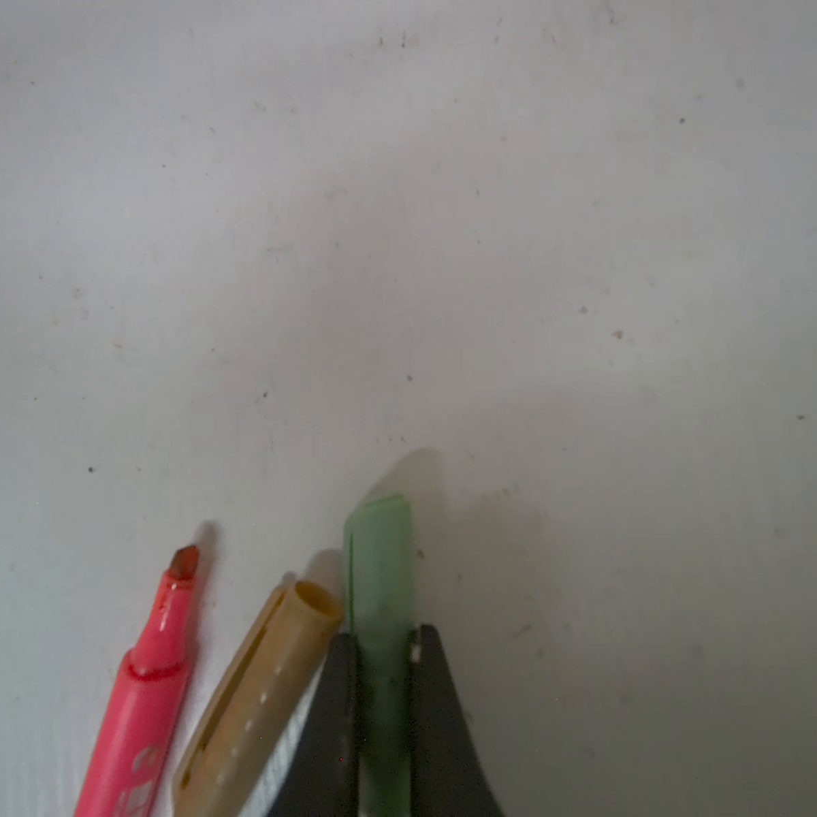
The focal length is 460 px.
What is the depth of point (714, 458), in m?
0.10
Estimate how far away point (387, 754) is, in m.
0.09
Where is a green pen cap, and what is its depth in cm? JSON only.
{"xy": [380, 559], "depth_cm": 9.0}
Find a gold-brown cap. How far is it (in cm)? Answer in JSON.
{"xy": [264, 693], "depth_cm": 9.8}
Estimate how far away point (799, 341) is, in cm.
9.6
